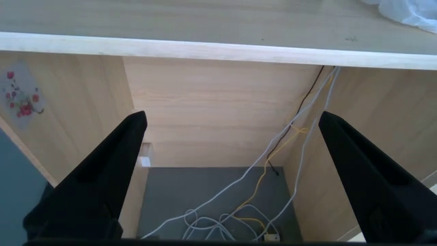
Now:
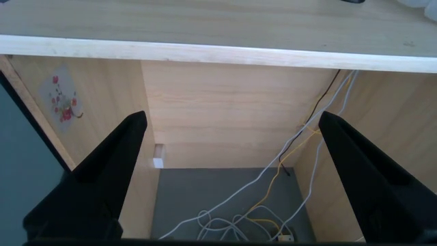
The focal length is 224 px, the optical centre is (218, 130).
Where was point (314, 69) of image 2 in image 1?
[297, 67]
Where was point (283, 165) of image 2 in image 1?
[271, 164]
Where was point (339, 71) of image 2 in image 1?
[322, 68]
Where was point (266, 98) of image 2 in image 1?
[250, 97]
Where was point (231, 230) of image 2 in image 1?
[217, 229]
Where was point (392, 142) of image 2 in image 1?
[371, 140]
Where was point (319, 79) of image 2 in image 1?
[303, 77]
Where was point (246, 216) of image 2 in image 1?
[233, 215]
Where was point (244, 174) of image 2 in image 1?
[232, 173]
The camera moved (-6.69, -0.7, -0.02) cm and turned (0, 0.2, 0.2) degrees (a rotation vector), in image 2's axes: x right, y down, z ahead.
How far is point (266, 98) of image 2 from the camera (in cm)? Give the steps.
Match in image 1: (250, 97)
Lens distortion: small
Without the rotation = (250, 97) rotated by (0, -0.2, -0.2) degrees = (249, 97)
Shift in x = 249 − 266 = -17 px
Pixels from centre = 249 − 218 = 31 px
Depth = (focal length × move right − pixels from centre × move ahead) / shift = (224 × (-6.69) − 31 × (-0.02)) / (-17) = (-1498.56 − (-0.62)) / (-17) = -1497.94 / (-17) = 88.1 cm
